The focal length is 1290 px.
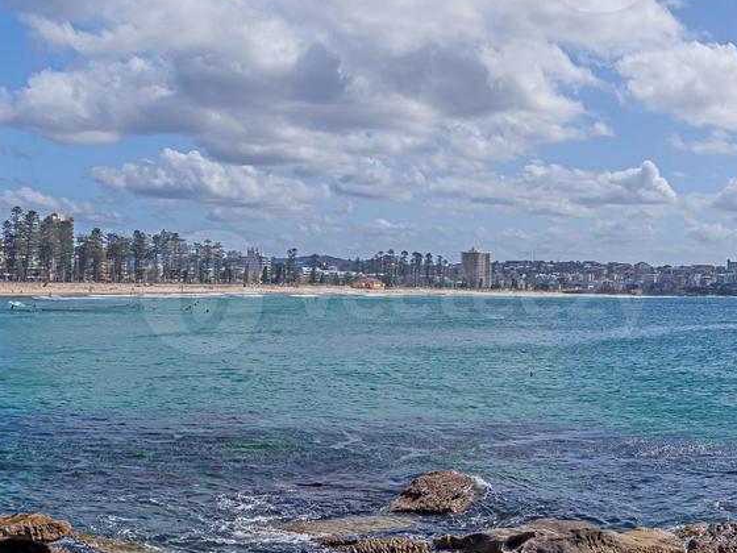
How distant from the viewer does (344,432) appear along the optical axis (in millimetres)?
41757

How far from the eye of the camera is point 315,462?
116 feet

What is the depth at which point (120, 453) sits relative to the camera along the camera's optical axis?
121 feet

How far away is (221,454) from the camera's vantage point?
36787 mm

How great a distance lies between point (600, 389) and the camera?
57319mm

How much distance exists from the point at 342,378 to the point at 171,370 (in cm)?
982

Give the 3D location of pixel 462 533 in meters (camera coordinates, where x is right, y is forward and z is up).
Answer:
(2.01, 25.25, -5.06)

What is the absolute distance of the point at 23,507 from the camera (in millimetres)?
28926

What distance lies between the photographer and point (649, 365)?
7291 cm

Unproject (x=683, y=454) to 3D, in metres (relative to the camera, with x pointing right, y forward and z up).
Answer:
(9.29, 36.47, -5.20)

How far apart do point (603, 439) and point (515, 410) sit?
8626 millimetres

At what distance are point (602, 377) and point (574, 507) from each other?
36.1m

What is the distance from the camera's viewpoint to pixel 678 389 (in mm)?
56974

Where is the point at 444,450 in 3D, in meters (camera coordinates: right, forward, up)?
(2.48, 37.89, -5.16)

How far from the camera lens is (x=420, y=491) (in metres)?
29.1
